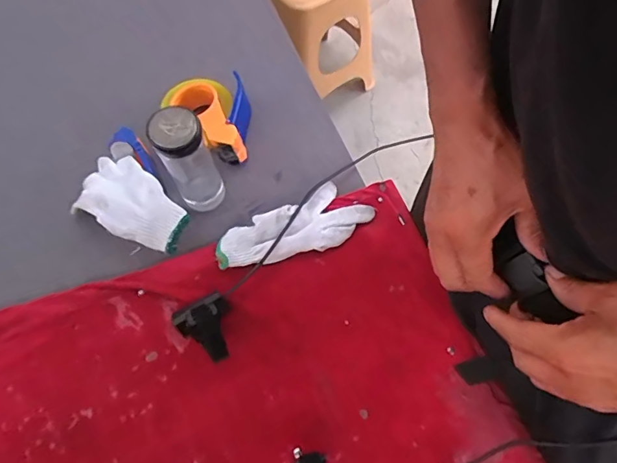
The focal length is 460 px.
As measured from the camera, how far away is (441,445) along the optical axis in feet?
1.786

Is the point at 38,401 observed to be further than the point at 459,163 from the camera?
Yes

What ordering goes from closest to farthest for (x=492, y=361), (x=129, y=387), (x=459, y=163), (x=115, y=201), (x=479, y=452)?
(x=459, y=163) < (x=492, y=361) < (x=479, y=452) < (x=129, y=387) < (x=115, y=201)

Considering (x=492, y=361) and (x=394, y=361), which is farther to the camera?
(x=394, y=361)

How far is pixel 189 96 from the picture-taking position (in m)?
0.789

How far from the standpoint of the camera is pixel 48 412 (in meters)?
0.600

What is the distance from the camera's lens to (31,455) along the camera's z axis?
58.2 cm

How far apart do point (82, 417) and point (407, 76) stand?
5.612 feet

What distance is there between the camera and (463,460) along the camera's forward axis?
53.7 cm

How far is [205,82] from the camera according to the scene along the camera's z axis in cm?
78.0

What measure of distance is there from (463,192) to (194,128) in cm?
37.8

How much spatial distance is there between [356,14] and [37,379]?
1295 mm

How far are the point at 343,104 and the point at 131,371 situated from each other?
4.385 feet

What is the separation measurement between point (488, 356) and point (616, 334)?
200 millimetres

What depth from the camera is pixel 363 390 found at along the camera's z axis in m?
0.586

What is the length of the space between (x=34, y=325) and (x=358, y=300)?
432mm

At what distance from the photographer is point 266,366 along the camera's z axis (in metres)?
0.607

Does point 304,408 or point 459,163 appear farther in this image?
point 304,408

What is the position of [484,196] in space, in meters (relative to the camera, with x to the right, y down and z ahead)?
(0.130, -0.026, 0.330)

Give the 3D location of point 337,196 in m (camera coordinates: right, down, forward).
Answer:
(0.046, -0.055, 0.723)

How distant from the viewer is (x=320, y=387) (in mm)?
592

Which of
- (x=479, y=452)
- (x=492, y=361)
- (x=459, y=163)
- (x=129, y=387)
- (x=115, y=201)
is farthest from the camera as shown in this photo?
(x=115, y=201)

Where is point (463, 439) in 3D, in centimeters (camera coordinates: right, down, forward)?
(18.8, 25.3, 54.5)
